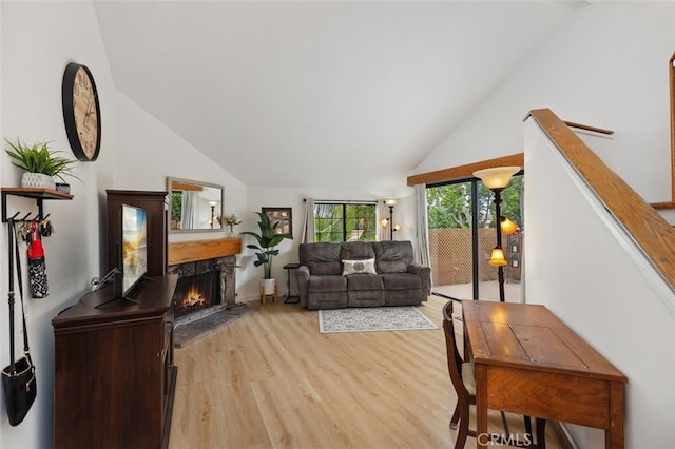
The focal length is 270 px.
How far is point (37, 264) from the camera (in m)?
1.192
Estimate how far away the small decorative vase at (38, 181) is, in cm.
110.3
